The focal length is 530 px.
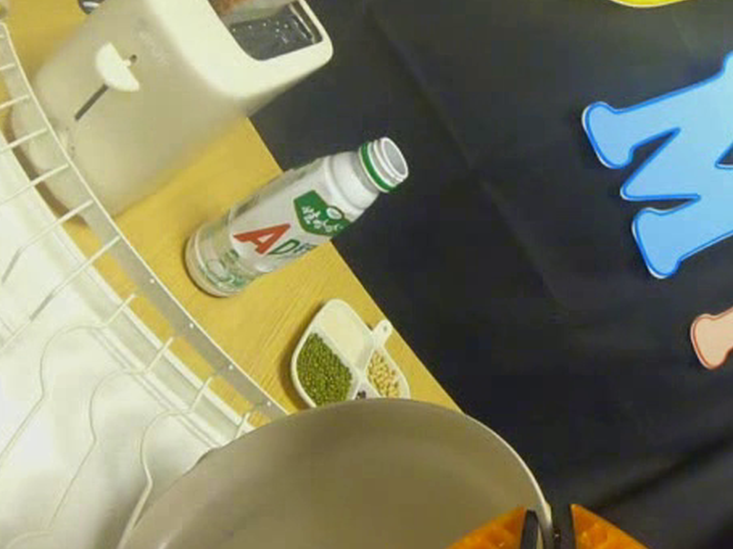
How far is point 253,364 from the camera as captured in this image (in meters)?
0.399

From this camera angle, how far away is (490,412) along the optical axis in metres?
0.943

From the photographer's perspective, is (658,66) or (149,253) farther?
(658,66)

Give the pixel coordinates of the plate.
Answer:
(302, 543)

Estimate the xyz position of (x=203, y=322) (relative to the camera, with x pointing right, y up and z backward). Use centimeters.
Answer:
(-12.2, -3.7, -37.5)

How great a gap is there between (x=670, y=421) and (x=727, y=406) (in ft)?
0.453

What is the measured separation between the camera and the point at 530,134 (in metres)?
0.681

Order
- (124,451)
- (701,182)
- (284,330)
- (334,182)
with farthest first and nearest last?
(701,182)
(284,330)
(334,182)
(124,451)

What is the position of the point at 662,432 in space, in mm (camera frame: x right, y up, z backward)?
(606, -389, -937)

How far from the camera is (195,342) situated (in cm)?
27.4

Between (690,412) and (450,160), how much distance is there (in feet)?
2.546

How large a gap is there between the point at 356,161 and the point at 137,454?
0.231 metres

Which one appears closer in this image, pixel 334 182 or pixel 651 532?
pixel 334 182

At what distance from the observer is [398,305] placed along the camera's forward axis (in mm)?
843

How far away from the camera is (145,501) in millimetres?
234

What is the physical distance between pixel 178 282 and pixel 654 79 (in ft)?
2.154

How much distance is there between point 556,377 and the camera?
0.886 meters

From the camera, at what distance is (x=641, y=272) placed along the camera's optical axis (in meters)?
0.765
